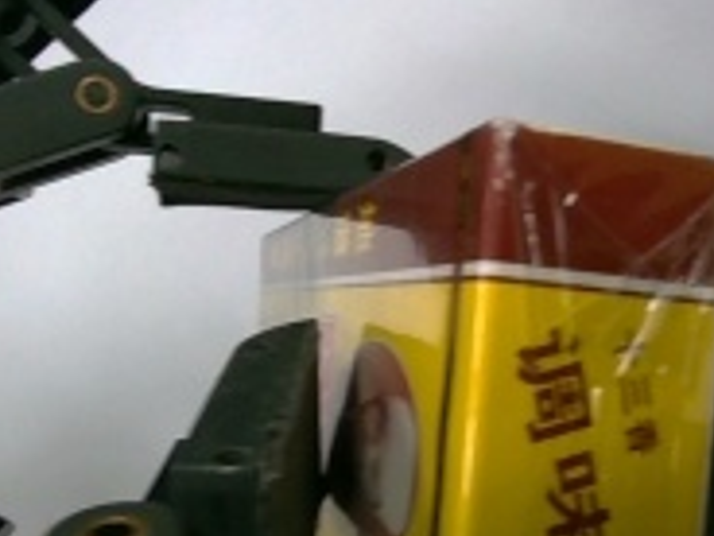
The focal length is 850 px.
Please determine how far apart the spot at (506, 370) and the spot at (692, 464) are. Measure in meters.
0.017 meters.
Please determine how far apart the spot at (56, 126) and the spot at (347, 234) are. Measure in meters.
0.034 meters.
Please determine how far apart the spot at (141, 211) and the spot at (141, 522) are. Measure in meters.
0.270 meters.
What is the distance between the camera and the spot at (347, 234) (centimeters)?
9.8 centimeters.
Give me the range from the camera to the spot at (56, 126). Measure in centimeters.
9.5 centimeters.
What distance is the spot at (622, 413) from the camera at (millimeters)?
70 millimeters.
